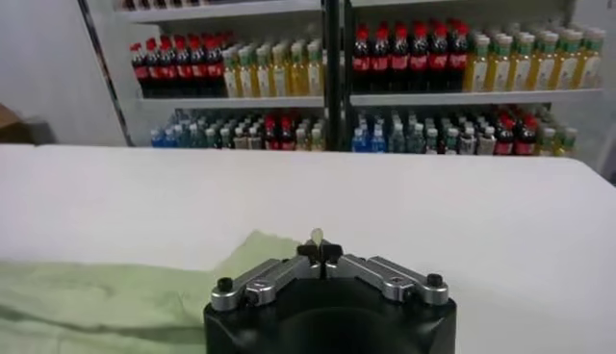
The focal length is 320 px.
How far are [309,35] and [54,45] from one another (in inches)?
71.28

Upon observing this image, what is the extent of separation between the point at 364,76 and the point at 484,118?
0.550 meters

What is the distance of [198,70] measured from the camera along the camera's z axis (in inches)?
53.26

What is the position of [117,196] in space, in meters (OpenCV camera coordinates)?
(-0.331, 0.027, 0.542)

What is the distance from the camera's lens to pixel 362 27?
1.243 meters

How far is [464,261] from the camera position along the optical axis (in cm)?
36.7

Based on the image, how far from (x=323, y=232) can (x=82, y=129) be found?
266.0cm

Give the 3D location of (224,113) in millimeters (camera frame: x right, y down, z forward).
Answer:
(-449, -351, 1648)

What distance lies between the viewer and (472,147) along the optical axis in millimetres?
1264

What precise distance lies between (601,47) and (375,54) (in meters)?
0.742

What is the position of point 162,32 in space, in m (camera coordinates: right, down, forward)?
(-0.761, -0.757, 1.612)

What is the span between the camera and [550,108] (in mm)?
1436

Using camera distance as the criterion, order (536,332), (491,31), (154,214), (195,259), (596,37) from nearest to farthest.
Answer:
(536,332)
(195,259)
(154,214)
(596,37)
(491,31)

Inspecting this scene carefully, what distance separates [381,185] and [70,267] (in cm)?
44.7

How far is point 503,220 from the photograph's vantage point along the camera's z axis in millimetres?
426

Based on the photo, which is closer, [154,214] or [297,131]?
[154,214]

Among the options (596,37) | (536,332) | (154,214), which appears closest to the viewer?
(536,332)

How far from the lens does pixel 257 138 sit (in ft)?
4.684

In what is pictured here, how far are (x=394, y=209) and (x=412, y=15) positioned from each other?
1.214 m

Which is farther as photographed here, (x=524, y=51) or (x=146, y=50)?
(x=146, y=50)

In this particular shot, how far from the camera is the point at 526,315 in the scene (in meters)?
0.302

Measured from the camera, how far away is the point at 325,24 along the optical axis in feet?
3.593

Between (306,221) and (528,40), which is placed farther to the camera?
(528,40)
